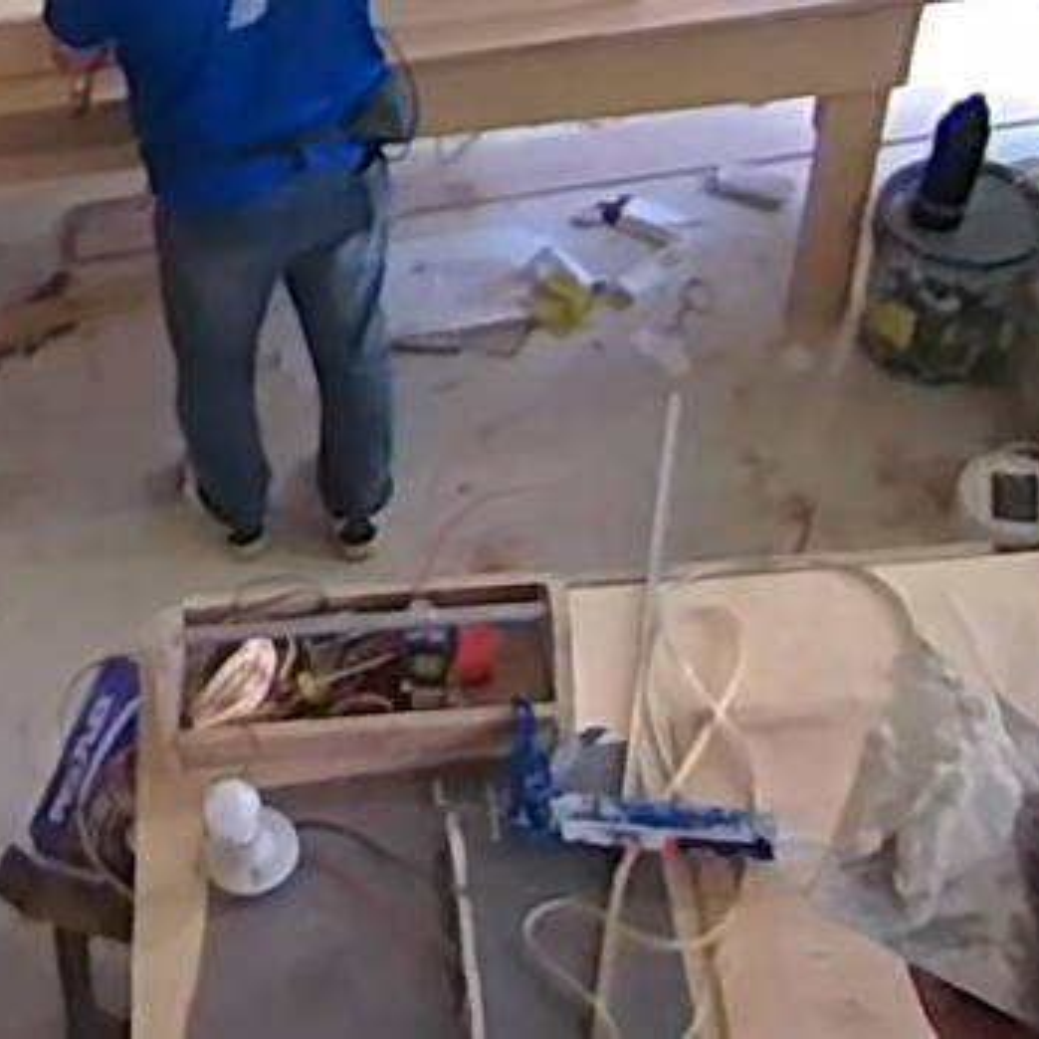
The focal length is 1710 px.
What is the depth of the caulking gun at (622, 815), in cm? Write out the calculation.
Edge pixels: (510, 733), (774, 858)
True size ≈ 29.5 cm
Size in pixels = √((774 - 510)² + (858 - 733)²) = 292 px
Depth = focal length · true size / size in pixels = 1710 · 29.5 / 292 = 172.8 cm
